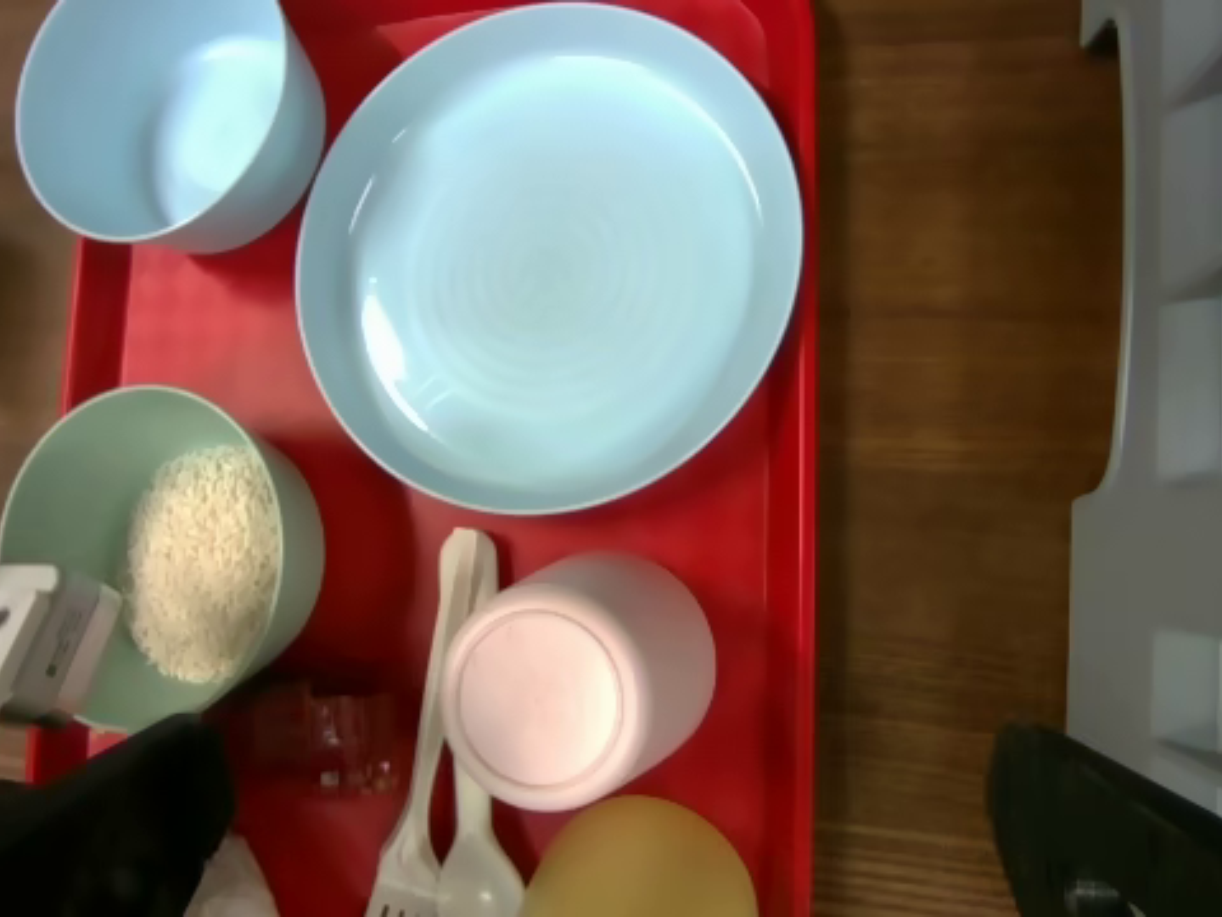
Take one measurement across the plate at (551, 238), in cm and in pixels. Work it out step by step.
Actual size ≈ 18.6 cm
Edges: (361, 445), (734, 72)
Size in pixels = √((734 - 361)² + (445 - 72)²) = 528 px
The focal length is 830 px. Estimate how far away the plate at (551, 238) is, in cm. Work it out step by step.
Distance from the camera = focal length × actual size / size in pixels = 830 × 18.6 / 528 = 29.2 cm
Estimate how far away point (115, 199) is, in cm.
33.4
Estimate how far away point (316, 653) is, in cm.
31.5
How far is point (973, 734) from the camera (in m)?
0.264
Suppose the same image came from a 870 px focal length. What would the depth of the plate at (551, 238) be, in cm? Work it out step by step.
Distance from the camera = focal length × actual size / size in pixels = 870 × 18.6 / 528 = 30.6 cm
